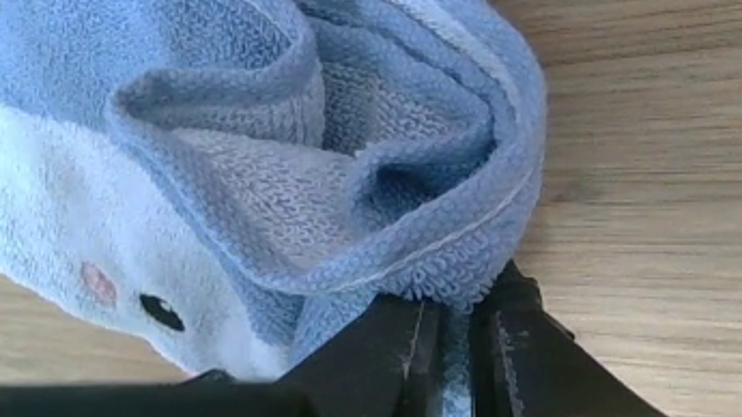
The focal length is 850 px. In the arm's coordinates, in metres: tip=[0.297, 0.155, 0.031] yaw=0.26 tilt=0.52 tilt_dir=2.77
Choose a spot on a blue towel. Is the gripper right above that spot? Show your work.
Blue towel: at (95, 35)
Going straight down, the gripper lands at: (502, 207)
Offset right in the picture ~ -0.079 m
Offset up in the picture ~ 0.028 m
Picture right, in the arm's axes = (cos(yaw), sin(yaw)) = (cos(0.26), sin(0.26)) = (0.966, 0.257)
Picture up, in the arm's axes = (-sin(yaw), cos(yaw)) = (-0.257, 0.966)
Move = offset right * picture right + offset up * picture up = -0.079 * (0.966, 0.257) + 0.028 * (-0.257, 0.966) = (-0.084, 0.007) m
Goal = tip + move = (0.297, 0.155) + (-0.084, 0.007) = (0.213, 0.162) m
Distance to move = sqrt((-0.084)**2 + 0.007**2) = 0.084 m
Lined up (within 0.02 m)? 0.084 >= 0.02, so no
